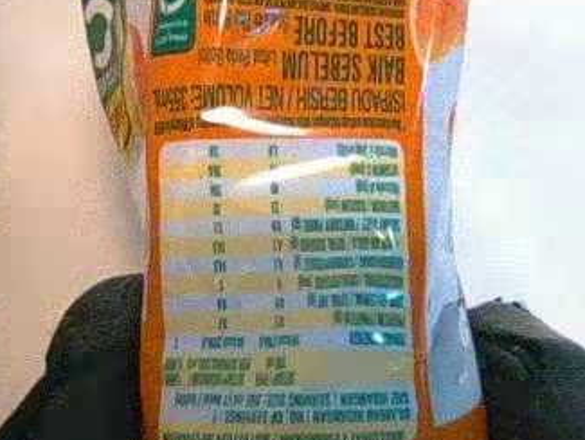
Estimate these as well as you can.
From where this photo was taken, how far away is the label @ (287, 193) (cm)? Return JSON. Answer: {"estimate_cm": 6.9}
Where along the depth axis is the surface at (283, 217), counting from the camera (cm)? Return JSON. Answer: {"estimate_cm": 6.8}
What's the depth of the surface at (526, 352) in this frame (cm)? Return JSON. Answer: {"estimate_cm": 7.5}
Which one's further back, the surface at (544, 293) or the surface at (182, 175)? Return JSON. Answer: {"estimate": "surface at (544, 293)"}
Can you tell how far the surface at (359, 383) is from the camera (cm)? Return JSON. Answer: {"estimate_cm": 6.7}
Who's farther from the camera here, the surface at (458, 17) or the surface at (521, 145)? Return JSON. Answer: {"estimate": "surface at (521, 145)"}
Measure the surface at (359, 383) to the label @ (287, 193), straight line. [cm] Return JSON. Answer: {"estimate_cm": 1.8}
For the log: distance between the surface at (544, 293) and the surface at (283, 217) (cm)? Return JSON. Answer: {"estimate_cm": 7.8}
